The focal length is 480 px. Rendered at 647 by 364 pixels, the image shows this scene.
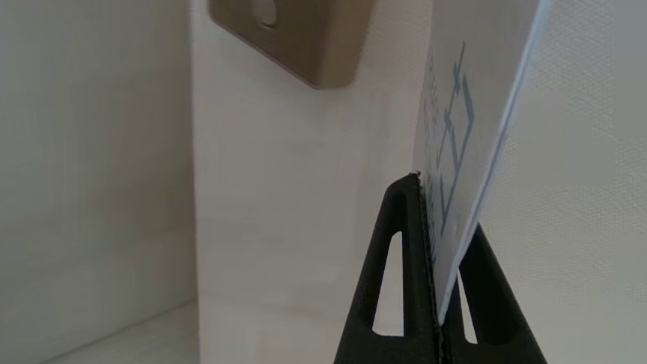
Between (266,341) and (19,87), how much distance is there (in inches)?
16.31

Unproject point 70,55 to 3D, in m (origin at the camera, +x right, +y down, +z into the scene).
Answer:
(-0.283, -0.141, 0.587)

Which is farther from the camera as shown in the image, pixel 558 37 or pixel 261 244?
pixel 261 244

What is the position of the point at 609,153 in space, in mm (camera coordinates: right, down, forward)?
(95, -10, 152)

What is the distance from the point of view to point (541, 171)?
0.172 meters

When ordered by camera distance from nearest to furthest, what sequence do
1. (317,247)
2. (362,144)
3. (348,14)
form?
(348,14) → (362,144) → (317,247)

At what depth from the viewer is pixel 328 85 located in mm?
212

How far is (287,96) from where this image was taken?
0.252m

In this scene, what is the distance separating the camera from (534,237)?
0.182 metres

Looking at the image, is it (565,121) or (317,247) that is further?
(317,247)

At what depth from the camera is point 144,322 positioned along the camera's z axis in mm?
997

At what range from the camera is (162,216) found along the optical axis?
83.1cm

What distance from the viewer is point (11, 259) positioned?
0.726m

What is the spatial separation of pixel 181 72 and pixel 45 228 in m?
0.297

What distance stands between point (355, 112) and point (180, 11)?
47.3cm

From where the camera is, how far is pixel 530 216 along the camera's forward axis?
0.181 metres

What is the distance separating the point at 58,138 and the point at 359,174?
21.06 inches
